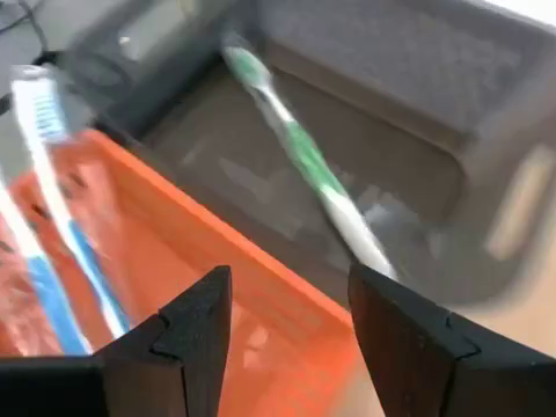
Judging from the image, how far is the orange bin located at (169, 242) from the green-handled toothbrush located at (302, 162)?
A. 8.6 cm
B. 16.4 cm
A.
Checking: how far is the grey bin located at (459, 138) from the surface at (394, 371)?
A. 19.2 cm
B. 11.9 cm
A.
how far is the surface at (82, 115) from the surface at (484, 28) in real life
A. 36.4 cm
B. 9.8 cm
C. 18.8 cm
C.
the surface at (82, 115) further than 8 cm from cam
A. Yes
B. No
A.
